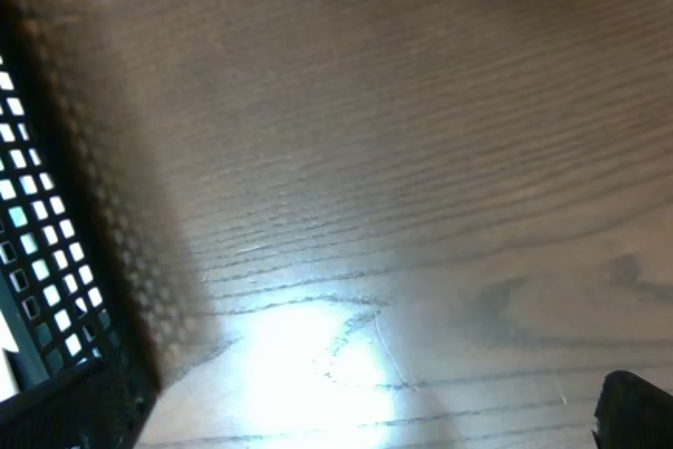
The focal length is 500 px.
In this picture, the basket @ (6, 239) is left of the gripper or right?
left

How far in front of the end effector tip, along its axis, is the basket @ (6, 239)? (Unit: inches) Digits only.
4.0

